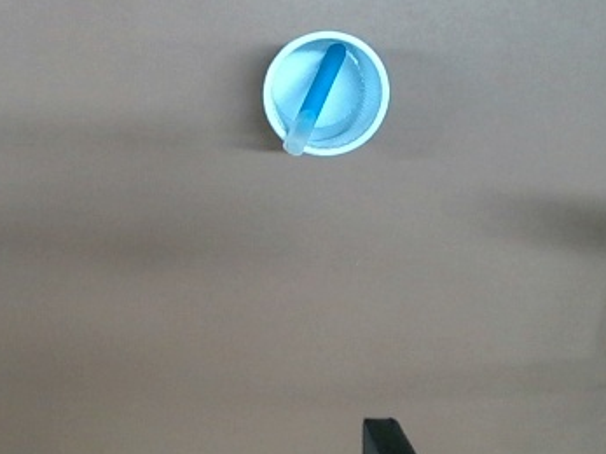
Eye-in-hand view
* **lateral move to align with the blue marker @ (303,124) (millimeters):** right: 83
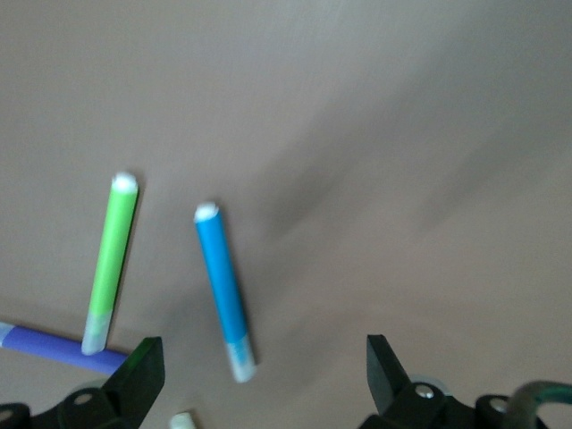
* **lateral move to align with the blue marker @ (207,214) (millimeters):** left: 37
